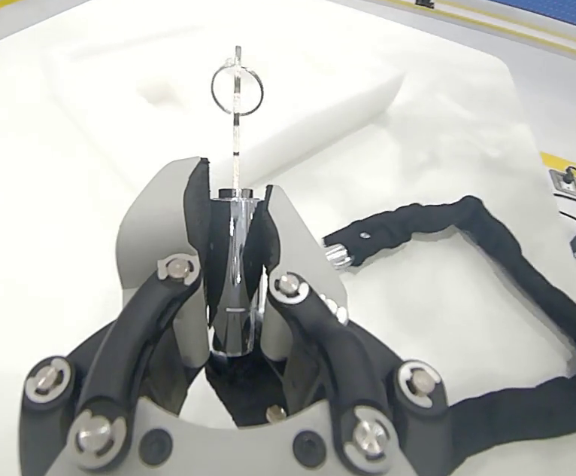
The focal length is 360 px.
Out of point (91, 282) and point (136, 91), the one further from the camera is point (136, 91).
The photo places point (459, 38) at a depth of 234.2cm.
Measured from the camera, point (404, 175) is 34.4cm away.
